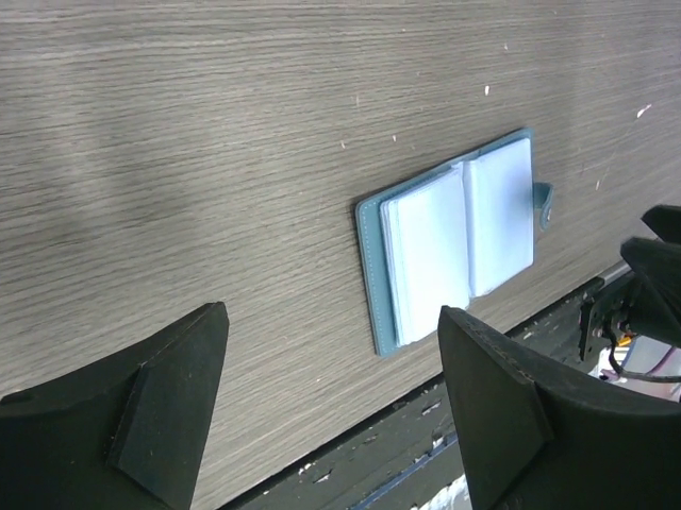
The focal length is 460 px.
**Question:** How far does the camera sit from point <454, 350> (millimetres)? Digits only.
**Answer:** 128

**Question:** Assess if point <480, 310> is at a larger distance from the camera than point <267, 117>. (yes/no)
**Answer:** Yes.

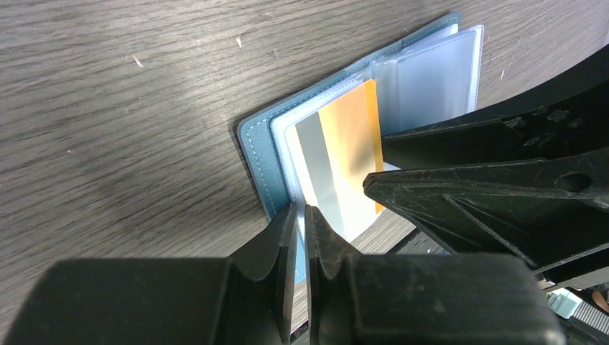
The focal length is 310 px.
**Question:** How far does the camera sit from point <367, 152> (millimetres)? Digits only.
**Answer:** 162

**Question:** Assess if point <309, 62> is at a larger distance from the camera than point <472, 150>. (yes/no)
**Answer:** No.

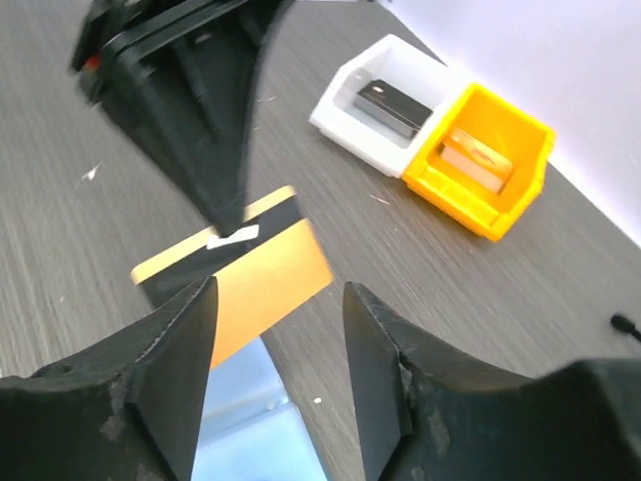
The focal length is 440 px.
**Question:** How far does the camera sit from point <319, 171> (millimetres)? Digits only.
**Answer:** 491

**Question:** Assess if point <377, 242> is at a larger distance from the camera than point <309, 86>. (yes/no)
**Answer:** No.

